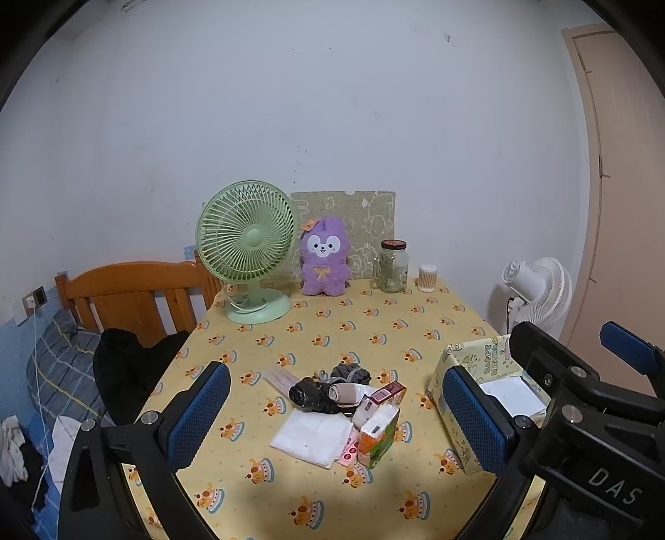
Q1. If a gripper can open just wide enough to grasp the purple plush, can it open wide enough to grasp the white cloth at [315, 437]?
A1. yes

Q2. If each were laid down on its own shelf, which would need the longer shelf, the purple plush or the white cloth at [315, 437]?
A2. the purple plush

